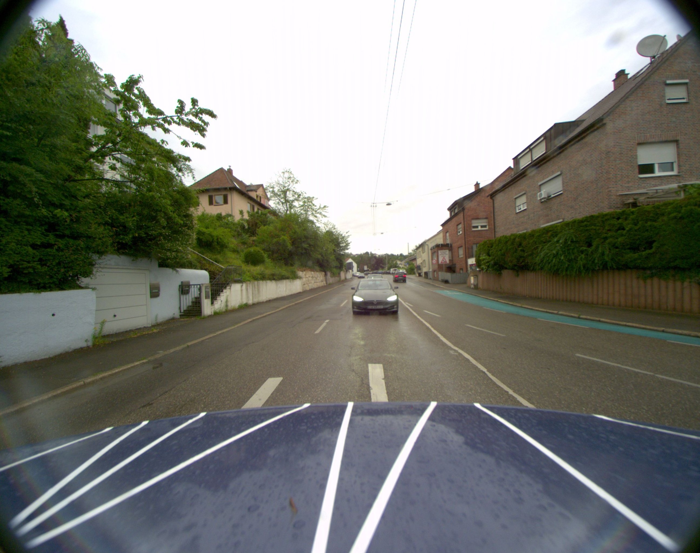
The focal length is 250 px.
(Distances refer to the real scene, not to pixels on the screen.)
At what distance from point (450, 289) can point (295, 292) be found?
566 inches

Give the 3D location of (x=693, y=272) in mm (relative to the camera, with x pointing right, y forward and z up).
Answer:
(11719, 8433, 228)

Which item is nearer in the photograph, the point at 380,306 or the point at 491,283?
the point at 380,306

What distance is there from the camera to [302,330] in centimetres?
812

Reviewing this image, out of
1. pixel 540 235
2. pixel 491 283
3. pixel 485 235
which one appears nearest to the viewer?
pixel 540 235

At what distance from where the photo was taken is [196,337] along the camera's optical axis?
7725 millimetres

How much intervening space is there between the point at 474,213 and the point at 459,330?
24.8 metres

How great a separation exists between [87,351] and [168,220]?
4.11m

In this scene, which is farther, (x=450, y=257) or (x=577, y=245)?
(x=450, y=257)

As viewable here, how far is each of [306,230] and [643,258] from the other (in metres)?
26.4

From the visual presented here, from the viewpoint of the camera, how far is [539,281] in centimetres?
1365

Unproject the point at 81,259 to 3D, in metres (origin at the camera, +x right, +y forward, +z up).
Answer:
(-6.51, 5.93, 0.49)

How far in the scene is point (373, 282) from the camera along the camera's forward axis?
1199 centimetres

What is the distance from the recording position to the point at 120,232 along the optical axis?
8.04 meters

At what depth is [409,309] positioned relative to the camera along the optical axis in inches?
462

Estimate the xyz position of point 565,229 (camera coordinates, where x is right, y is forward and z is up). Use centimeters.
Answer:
(1003, 1153, 231)

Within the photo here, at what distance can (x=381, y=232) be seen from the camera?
4224 centimetres

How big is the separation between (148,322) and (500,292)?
19.7m

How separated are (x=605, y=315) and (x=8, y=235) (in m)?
17.1

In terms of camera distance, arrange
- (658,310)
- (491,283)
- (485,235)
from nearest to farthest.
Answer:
(658,310), (491,283), (485,235)

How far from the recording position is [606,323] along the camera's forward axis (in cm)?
819

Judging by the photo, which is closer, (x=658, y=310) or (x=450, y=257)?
(x=658, y=310)

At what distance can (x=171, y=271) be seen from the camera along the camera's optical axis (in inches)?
415
